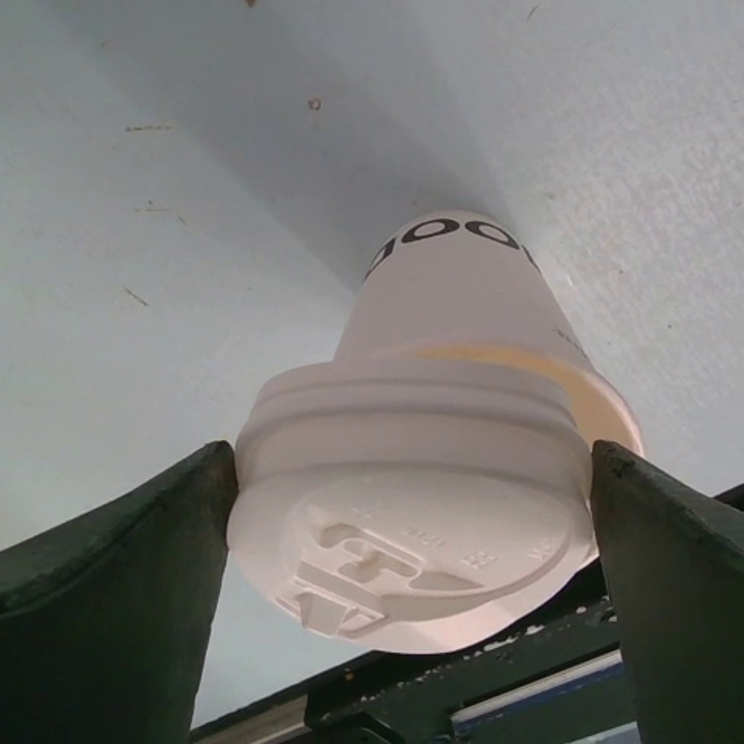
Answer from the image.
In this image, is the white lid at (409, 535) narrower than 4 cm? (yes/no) No.
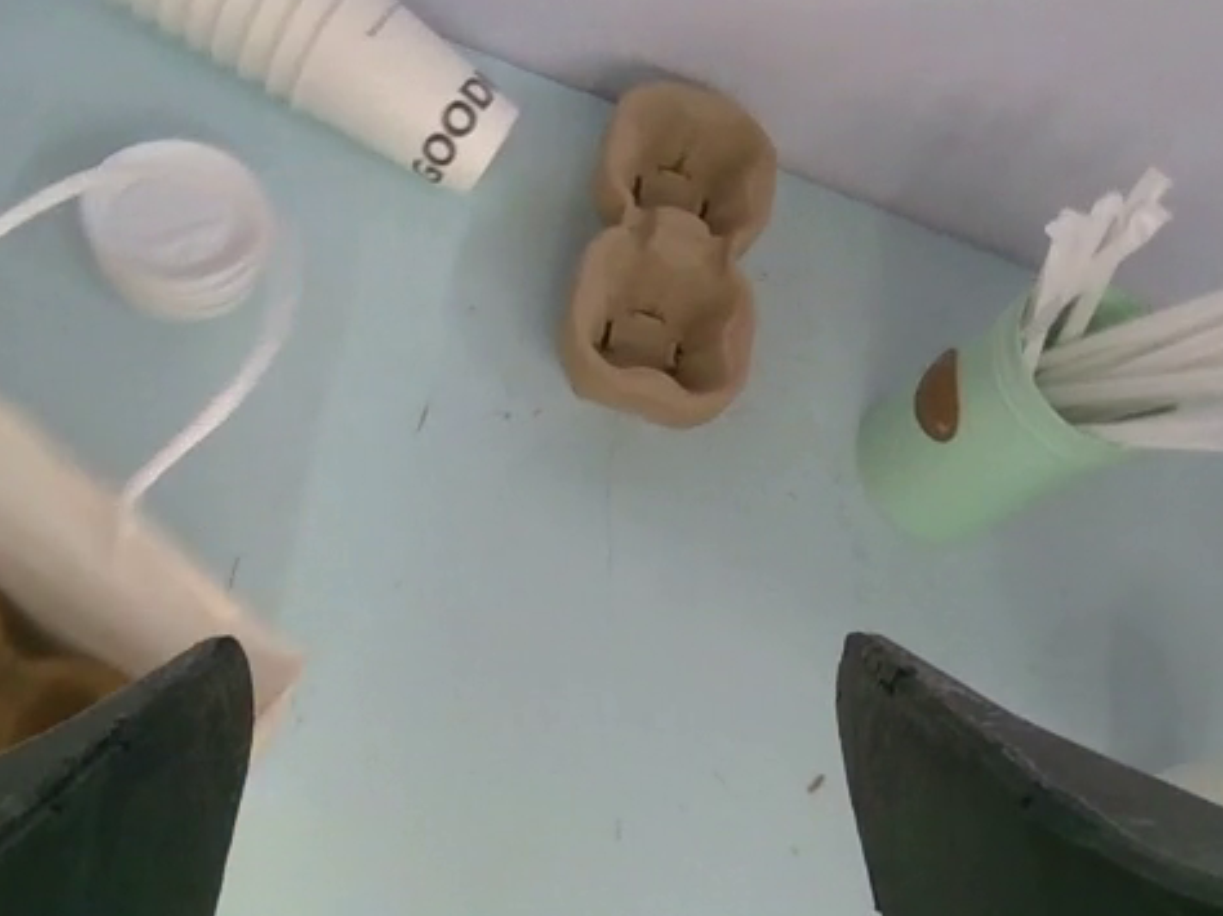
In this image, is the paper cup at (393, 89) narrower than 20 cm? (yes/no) Yes.
